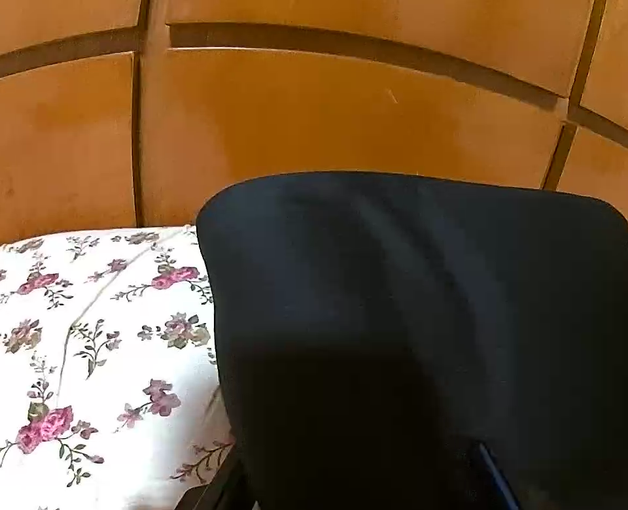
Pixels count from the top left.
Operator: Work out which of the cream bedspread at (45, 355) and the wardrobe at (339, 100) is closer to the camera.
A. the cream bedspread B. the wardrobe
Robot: A.
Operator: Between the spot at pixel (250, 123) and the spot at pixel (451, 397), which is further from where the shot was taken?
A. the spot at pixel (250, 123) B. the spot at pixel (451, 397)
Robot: A.
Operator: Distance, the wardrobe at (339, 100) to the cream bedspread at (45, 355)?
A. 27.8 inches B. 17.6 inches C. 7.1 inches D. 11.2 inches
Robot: D.
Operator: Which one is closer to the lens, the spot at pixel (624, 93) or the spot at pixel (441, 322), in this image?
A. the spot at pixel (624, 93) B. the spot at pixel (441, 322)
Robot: B.
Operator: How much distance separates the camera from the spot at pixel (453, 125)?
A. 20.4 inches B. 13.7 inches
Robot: B.
